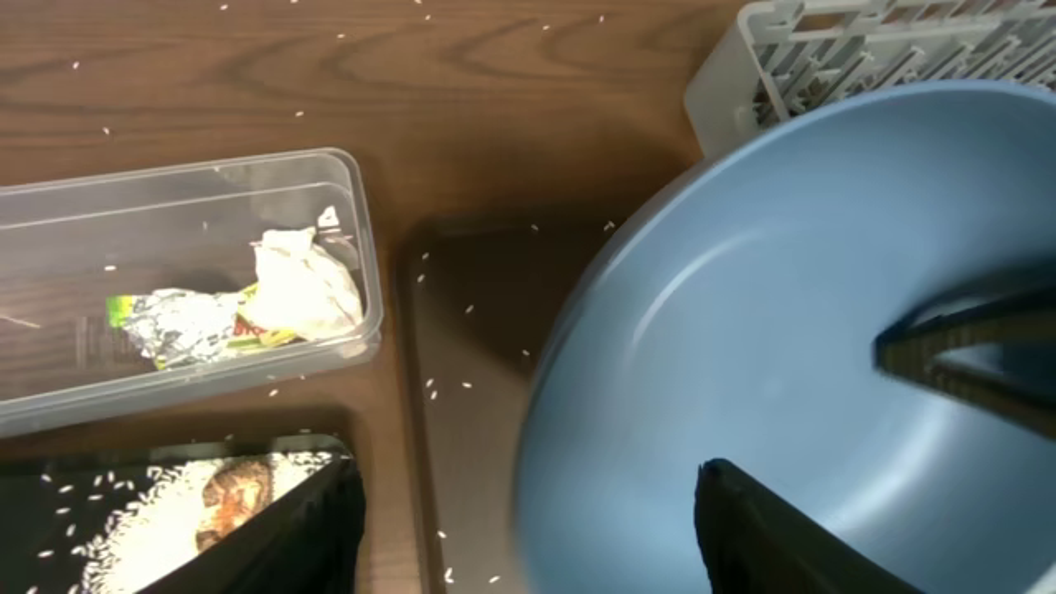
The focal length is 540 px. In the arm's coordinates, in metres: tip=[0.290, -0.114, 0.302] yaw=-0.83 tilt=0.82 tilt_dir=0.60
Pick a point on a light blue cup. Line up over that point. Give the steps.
Light blue cup: at (885, 200)
Going straight down, the gripper lands at: (463, 490)
Error right in the picture ≈ 0.115 m
Error up in the picture ≈ 0.084 m
Picture right, in the arm's axes = (cos(yaw), sin(yaw)) = (cos(-0.83), sin(-0.83)) = (0.675, -0.738)
Picture up, in the arm's axes = (-sin(yaw), cos(yaw)) = (0.738, 0.675)
Move = error right × picture right + error up × picture up = 0.115 × (0.675, -0.738) + 0.084 × (0.738, 0.675) = (0.140, -0.028) m
Target = tip + move = (0.290, -0.114) + (0.140, -0.028) = (0.430, -0.142) m
Distance to move = √(0.140² + (-0.028)²) = 0.143 m
Lined up before moving (within 0.02 m)? 0.143 ≥ 0.02, so no
